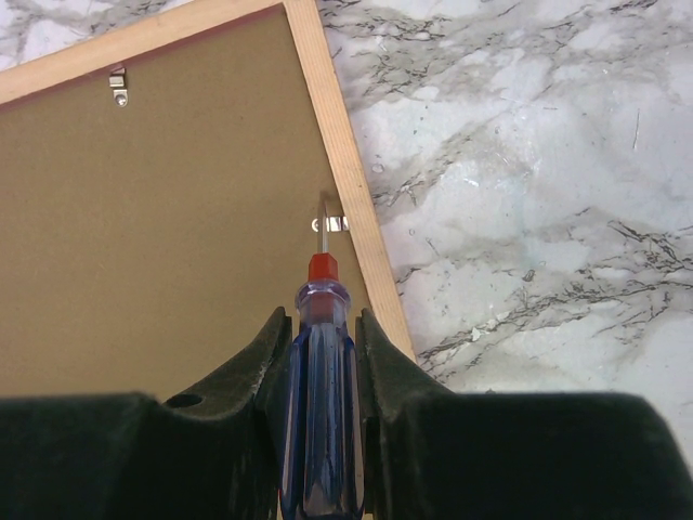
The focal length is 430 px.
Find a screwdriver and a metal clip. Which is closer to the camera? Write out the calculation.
Screwdriver: at (321, 486), depth ≈ 8.8 cm
Metal clip: at (116, 80), depth ≈ 22.7 cm
Compare the depths: 8.8 < 22.7
Closer: screwdriver
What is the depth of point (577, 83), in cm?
21.7
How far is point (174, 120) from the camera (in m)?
0.23
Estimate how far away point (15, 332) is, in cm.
25.4
